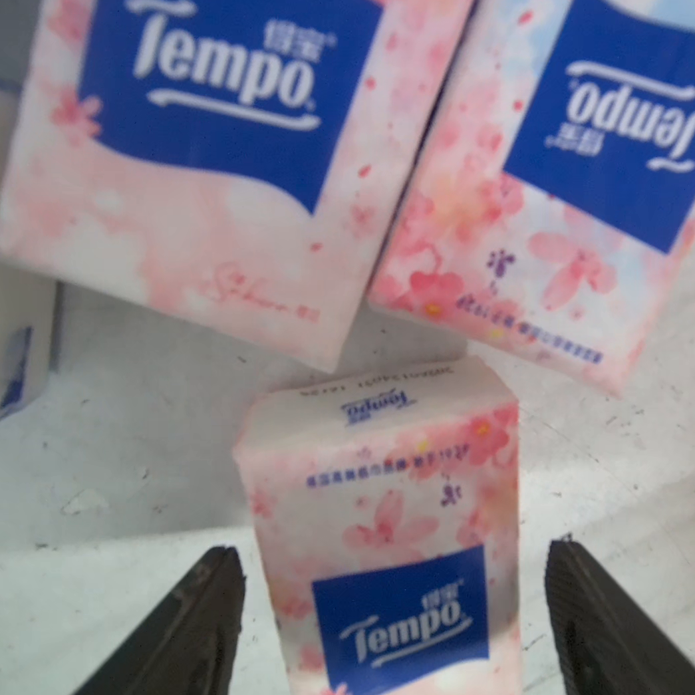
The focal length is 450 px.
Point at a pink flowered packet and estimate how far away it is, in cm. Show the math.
Position in the image: (380, 463)
Edges: (257, 534), (518, 531)
Size in pixels = sqrt((518 - 257)^2 + (534 - 531)^2) = 261 px
Physical size: about 4.3 cm
Distance from the camera = focal length * physical size / size in pixels = 450 * 4.3 / 261 = 7.4 cm
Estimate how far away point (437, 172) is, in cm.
6.6
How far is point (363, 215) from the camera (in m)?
0.07
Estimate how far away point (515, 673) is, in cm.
8.7
